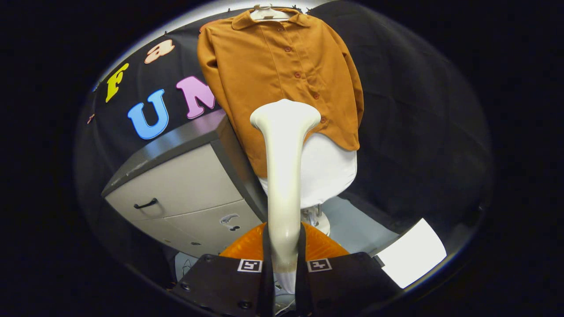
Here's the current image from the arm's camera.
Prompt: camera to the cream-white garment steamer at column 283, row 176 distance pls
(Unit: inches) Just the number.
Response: 5.1

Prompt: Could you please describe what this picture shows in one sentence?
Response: A gripper holds a cream-white handheld object in front of a mustard-brown shirt on a hanger, with a light-coloured cabinet and colourful letters against a dark curtain.

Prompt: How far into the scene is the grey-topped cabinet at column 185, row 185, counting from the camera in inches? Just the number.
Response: 9.0

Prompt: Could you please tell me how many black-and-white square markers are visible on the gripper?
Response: Two

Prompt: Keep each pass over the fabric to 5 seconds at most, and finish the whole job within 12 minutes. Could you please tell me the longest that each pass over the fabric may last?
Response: 5 seconds

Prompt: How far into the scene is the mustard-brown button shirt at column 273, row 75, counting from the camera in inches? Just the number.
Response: 11.4

